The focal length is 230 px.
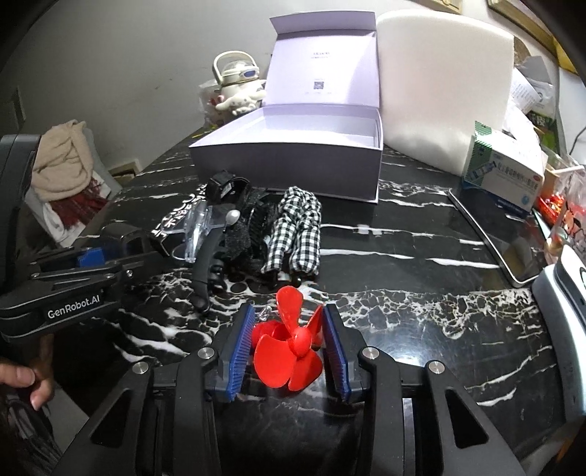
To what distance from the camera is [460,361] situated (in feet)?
0.323

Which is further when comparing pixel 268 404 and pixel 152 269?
pixel 152 269

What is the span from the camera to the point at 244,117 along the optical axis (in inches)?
13.18

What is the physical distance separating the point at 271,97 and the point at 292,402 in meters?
0.466

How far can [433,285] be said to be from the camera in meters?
0.141

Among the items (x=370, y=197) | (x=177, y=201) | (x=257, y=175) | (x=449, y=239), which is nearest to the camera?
(x=449, y=239)

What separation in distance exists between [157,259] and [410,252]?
206mm

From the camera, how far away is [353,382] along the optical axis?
0.062m

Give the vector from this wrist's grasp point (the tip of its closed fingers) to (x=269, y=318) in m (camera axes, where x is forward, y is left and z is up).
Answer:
(0.011, 0.014, -0.007)

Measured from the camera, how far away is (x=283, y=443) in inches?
3.33

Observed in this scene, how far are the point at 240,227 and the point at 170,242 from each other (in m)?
0.083

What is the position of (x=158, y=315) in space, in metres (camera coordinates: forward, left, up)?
(0.146, 0.099, -0.049)

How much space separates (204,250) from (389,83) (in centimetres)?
37.9

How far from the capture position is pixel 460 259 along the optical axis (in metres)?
0.154

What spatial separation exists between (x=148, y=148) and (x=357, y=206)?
3.081 ft

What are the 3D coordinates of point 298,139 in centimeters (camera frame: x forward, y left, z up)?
(35.8, -1.7, 19.1)

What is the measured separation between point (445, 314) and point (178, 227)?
0.739 ft

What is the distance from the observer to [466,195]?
20.4 centimetres

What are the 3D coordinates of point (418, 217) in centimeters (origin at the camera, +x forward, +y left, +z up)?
(19.5, -12.8, 3.2)

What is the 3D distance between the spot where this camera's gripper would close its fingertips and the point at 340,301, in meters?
0.036

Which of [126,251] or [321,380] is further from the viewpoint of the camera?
[126,251]

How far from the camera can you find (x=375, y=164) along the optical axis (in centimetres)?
18.6

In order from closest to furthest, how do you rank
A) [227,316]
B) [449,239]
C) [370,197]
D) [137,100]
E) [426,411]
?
[426,411]
[227,316]
[449,239]
[370,197]
[137,100]

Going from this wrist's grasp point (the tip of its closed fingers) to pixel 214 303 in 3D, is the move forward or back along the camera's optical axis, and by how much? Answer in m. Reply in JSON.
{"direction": "forward", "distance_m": 0.022}

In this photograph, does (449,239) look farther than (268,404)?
Yes

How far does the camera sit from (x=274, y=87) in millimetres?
363

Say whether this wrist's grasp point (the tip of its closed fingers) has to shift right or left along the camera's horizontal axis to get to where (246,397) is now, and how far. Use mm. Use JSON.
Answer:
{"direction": "left", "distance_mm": 25}
